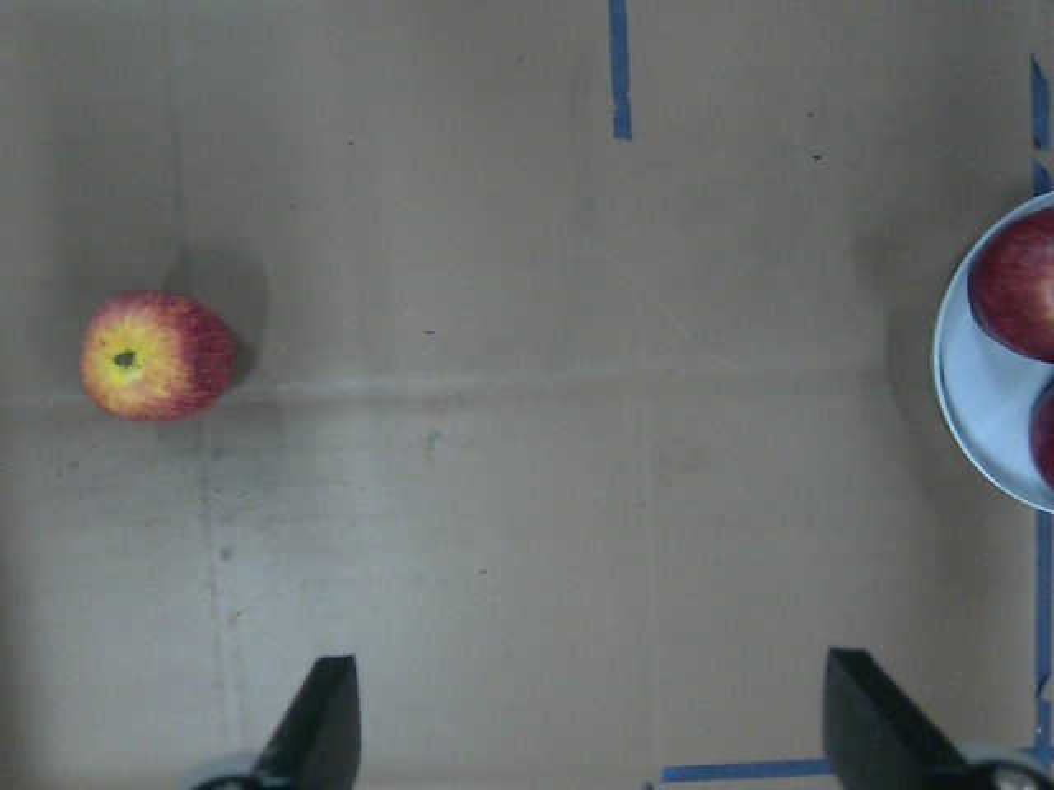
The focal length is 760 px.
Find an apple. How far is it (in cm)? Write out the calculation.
Pixel: (158, 349)
Opposite edges: (147, 420), (168, 294)
Span in pixels = √((168 - 147)² + (420 - 294)²) = 128 px
True span ≈ 6.3 cm
Distance from the camera = focal length × true span / span in pixels = 760 × 6.3 / 128 = 37.4 cm
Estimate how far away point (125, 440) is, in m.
0.432
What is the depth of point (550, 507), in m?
0.438
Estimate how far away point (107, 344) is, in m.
0.365
